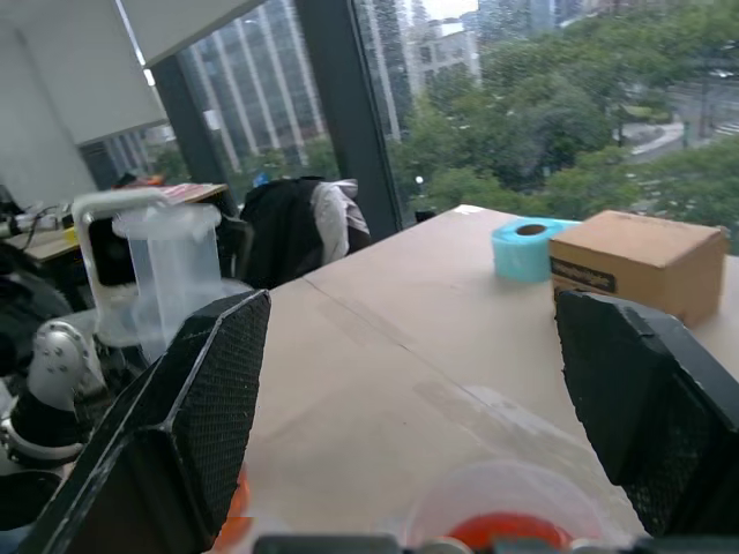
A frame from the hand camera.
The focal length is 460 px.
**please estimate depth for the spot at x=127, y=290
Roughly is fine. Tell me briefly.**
About 24 cm from the camera.

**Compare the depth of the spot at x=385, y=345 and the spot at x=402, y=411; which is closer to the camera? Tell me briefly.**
The spot at x=402, y=411 is nearer the lens.

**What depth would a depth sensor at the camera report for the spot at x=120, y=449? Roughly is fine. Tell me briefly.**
Maybe 6 cm.

